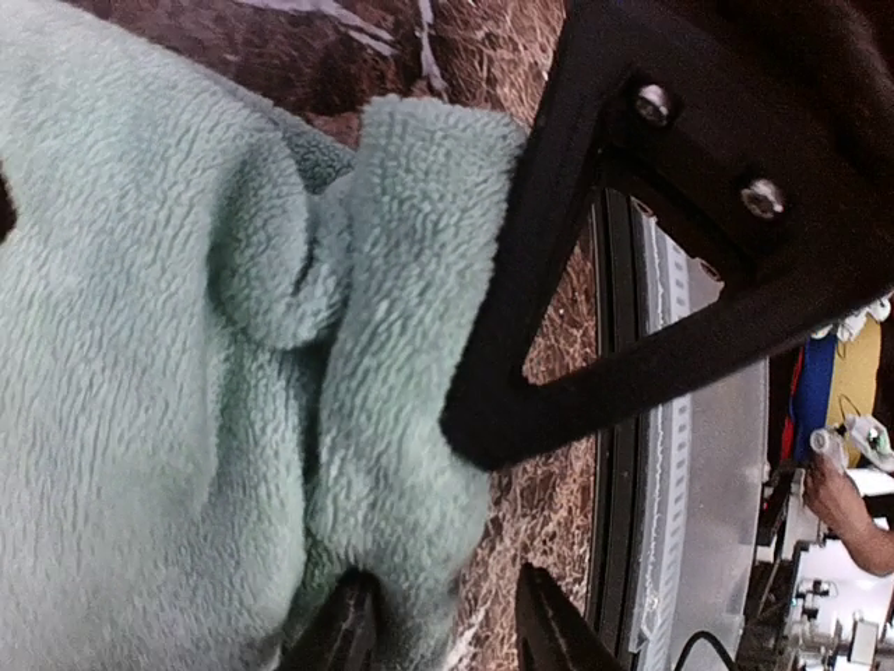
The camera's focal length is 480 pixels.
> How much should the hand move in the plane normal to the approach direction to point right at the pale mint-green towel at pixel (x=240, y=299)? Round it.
The move is 3 cm left and 6 cm up.
